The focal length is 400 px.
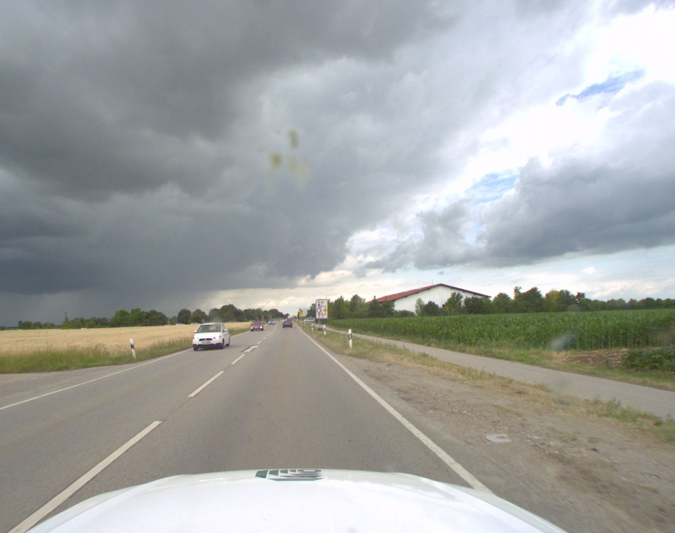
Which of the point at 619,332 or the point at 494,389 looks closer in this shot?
the point at 494,389

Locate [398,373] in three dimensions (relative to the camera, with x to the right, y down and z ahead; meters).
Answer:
(1.54, 2.78, 10.62)

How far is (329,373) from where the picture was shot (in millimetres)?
11161

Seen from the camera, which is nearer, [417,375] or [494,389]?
[494,389]

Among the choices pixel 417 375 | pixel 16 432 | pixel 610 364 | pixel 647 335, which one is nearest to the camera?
pixel 16 432

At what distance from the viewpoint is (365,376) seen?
1053 centimetres

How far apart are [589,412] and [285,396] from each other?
193 inches

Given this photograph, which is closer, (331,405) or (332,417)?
(332,417)

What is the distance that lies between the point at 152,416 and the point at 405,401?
173 inches

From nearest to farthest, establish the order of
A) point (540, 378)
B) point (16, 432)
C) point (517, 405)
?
1. point (16, 432)
2. point (517, 405)
3. point (540, 378)

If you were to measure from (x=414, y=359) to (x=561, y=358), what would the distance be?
19.5 feet

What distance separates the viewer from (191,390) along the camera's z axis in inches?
318

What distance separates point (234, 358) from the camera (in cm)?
1557

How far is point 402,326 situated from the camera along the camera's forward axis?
3356 cm

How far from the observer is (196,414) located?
5973mm

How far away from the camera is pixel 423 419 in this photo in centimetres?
598

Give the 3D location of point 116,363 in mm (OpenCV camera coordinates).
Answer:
(-9180, 3886, 15193)

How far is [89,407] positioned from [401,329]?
95.5 ft

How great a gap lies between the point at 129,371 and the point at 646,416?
12842mm

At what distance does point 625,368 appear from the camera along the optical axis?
12.1m

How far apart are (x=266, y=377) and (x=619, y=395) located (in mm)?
7497

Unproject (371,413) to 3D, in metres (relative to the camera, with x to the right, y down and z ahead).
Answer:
(0.51, 2.30, 6.30)

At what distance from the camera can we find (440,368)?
11.1 m
